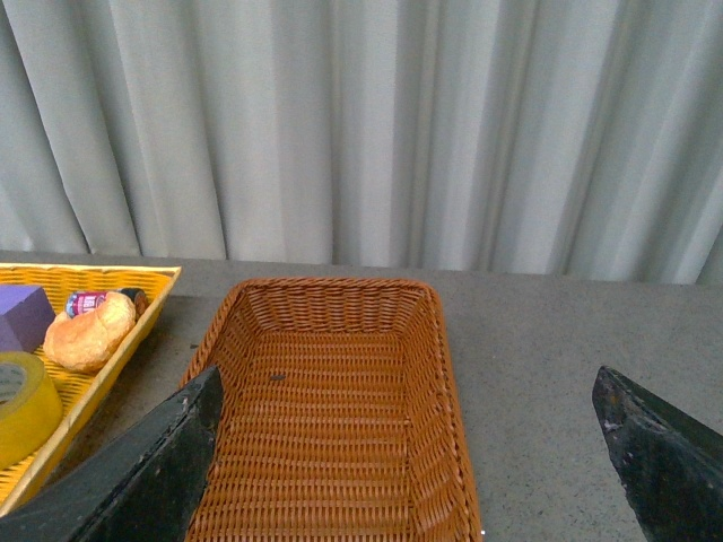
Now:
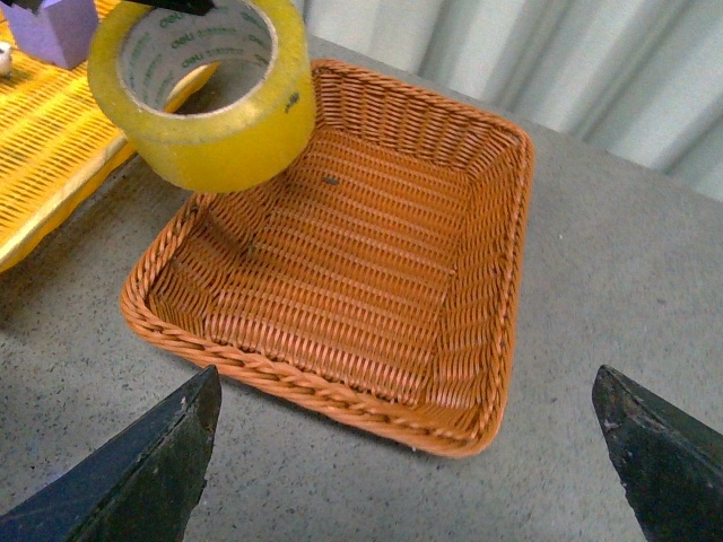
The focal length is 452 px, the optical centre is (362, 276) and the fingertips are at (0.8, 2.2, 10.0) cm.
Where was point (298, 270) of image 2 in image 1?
[266, 469]
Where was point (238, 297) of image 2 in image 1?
[214, 516]
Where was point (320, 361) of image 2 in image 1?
out of view
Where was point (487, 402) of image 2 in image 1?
[464, 537]
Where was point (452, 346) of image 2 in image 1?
[424, 492]
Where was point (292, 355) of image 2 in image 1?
out of view
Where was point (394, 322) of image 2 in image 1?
[367, 488]
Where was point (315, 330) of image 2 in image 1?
[296, 523]
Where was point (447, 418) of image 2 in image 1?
out of view
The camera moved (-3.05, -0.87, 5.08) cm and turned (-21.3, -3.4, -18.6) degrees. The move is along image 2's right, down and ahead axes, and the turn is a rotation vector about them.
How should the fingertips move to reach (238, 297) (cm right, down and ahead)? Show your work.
In image 1: (214, 516)
Lens distortion: small, but there's too little parallax to triangulate reliably
Depth by eye ~ 32.8 cm
Right of the camera = (x - centre x) * depth / focal length = (238 - 362) * 32.8 / 452 = -9.0 cm
Down from the camera = (y - centre y) * depth / focal length = (297 - 276) * 32.8 / 452 = 1.5 cm
From the fingertips = (right, down, depth) - fingertips = (-9.0, 1.5, 32.8) - (0.8, 2.2, 10.0) = (-9.8, -0.7, 22.8) cm
If I closed now, would that point be between the fingertips? no
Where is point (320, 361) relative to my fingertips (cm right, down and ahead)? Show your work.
In image 1: out of view, so can't triangulate
Depth by eye ~ 31.6 cm
Right of the camera = (x - centre x) * depth / focal length = (320 - 362) * 31.6 / 452 = -2.9 cm
Down from the camera = (y - centre y) * depth / focal length = (361 - 276) * 31.6 / 452 = 5.9 cm
From the fingertips = (right, down, depth) - fingertips = (-2.9, 5.9, 31.6) - (0.8, 2.2, 10.0) = (-3.7, 3.7, 21.6) cm
If I closed now, would that point be between the fingertips? no
